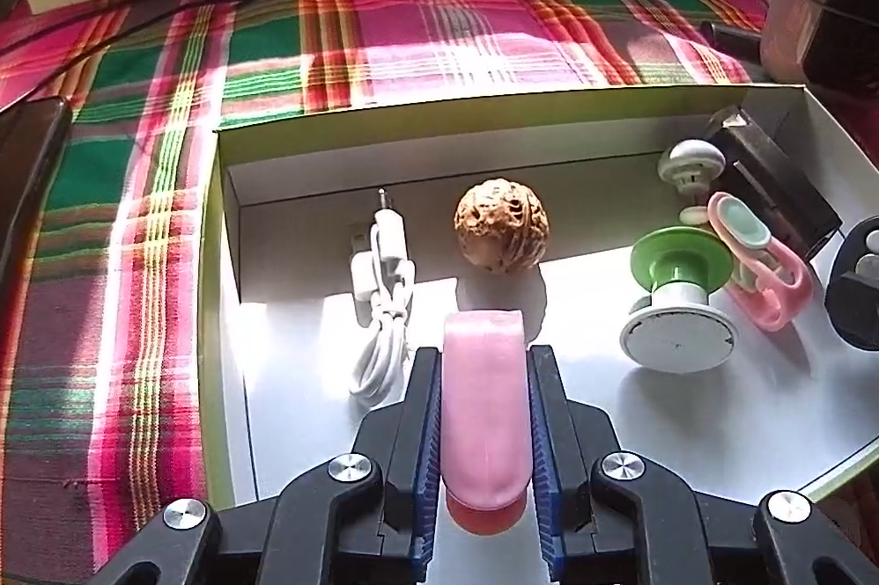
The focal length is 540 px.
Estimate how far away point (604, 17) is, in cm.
29.1
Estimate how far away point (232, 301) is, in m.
0.144
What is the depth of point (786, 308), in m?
0.156
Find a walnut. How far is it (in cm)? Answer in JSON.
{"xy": [499, 219], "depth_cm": 15.5}
